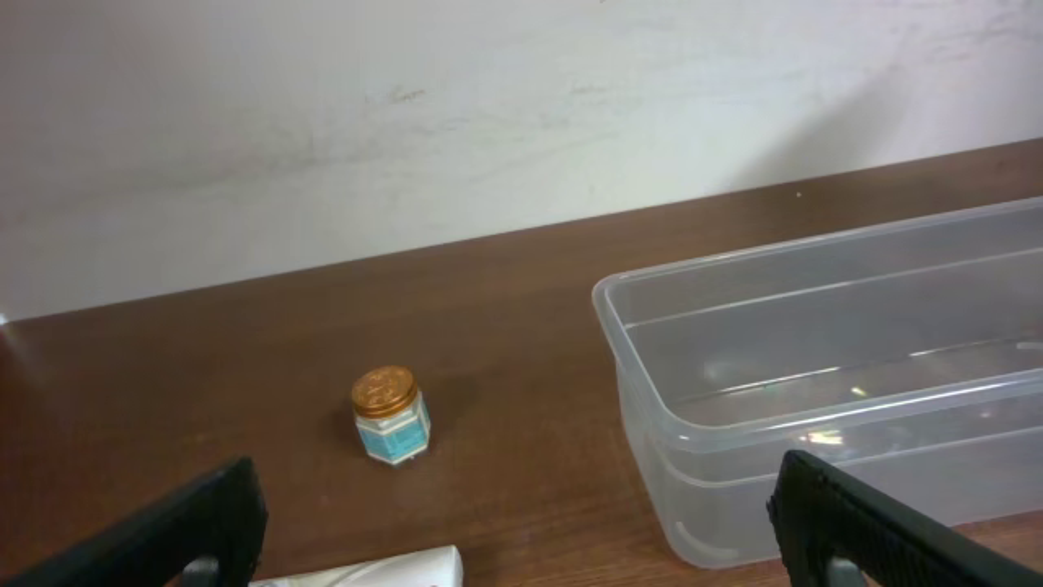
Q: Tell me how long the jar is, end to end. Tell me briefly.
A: About 6 cm, I think.
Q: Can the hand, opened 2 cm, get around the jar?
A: Nope.
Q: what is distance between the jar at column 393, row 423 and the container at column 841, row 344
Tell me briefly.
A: Close to 29 cm.
